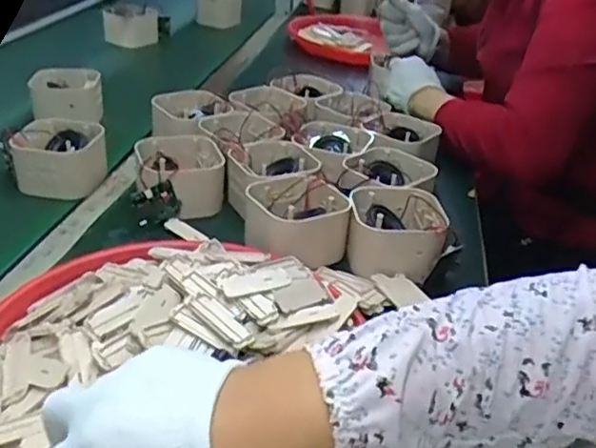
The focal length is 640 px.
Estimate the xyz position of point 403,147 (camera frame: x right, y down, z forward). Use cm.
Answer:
(12.2, -8.9, 73.7)

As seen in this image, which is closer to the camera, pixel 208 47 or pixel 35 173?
pixel 35 173

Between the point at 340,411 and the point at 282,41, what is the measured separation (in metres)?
1.11

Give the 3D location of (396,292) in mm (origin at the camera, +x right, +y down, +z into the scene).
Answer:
(88, 61, 569)

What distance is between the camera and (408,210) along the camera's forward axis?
2.077 feet

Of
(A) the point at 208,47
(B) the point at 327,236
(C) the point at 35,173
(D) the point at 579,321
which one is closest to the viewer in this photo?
(D) the point at 579,321

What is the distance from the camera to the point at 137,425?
0.31 meters

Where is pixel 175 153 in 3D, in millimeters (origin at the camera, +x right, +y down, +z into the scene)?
(-136, -78, 704)

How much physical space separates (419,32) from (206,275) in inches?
27.06

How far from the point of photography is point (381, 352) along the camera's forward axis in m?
0.32

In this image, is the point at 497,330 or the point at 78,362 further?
the point at 78,362

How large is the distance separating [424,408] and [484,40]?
75.2cm

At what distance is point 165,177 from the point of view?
63.9cm

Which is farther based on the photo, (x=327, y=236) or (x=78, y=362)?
(x=327, y=236)

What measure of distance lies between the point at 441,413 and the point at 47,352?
10.69 inches

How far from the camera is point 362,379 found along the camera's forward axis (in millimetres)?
308

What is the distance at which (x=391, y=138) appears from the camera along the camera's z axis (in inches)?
29.78

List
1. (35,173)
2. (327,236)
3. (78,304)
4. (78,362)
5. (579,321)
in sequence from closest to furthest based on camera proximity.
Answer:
1. (579,321)
2. (78,362)
3. (78,304)
4. (327,236)
5. (35,173)

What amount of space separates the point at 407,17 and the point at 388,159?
0.38 m

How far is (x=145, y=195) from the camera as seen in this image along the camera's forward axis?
633 mm

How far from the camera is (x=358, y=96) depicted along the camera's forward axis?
87.9 centimetres

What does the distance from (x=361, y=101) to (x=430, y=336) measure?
59.3 centimetres

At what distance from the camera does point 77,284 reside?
52.4 centimetres
